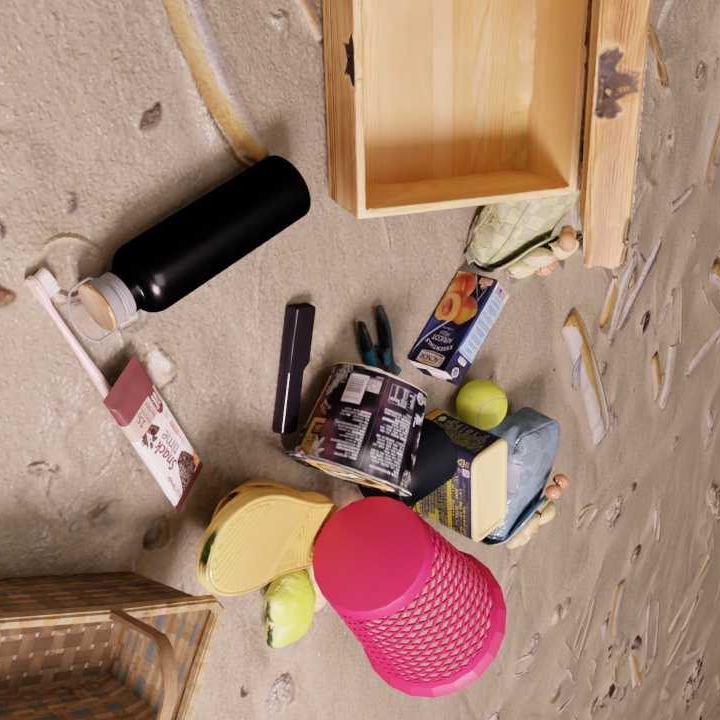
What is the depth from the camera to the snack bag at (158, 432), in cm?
81.0
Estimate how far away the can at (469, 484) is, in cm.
114.0
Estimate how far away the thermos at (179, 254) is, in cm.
75.8
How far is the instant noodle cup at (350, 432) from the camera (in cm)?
95.8
